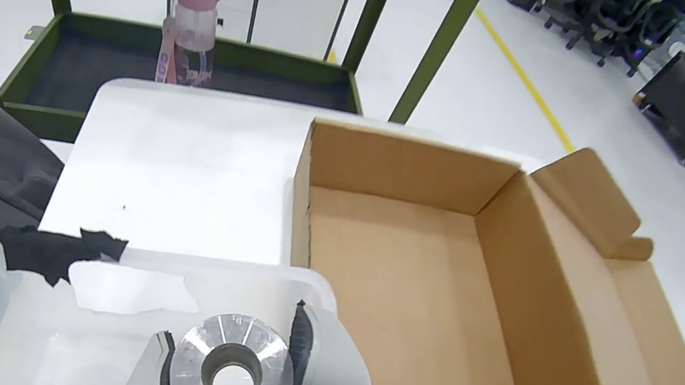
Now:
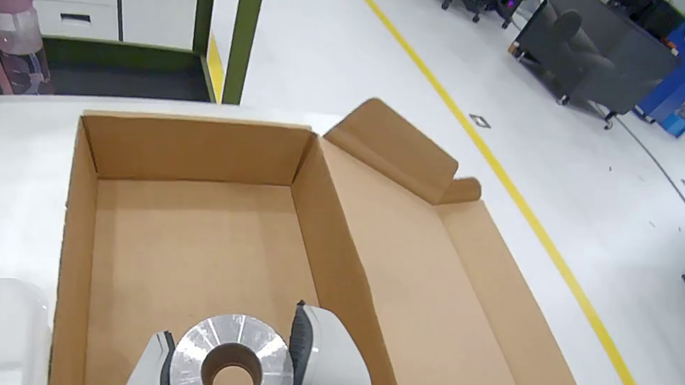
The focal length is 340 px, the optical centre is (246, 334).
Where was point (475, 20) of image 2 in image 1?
[600, 64]
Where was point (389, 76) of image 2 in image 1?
[507, 110]
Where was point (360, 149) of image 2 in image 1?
[560, 193]
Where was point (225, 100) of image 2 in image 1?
[393, 119]
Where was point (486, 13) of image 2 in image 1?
[612, 59]
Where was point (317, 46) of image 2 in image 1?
hidden
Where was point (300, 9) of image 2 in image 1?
[422, 33]
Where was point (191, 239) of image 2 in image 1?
[382, 253]
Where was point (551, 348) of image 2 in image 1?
out of view
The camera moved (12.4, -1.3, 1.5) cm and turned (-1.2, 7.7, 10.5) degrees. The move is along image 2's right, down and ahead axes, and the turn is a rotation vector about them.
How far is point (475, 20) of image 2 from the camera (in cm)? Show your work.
In image 1: (600, 64)
Lens distortion: too large to triangulate
Estimated depth ≈ 269.1 cm
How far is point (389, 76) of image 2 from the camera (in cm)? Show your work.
In image 1: (507, 110)
Lens distortion: too large to triangulate
Estimated depth ≈ 178.8 cm
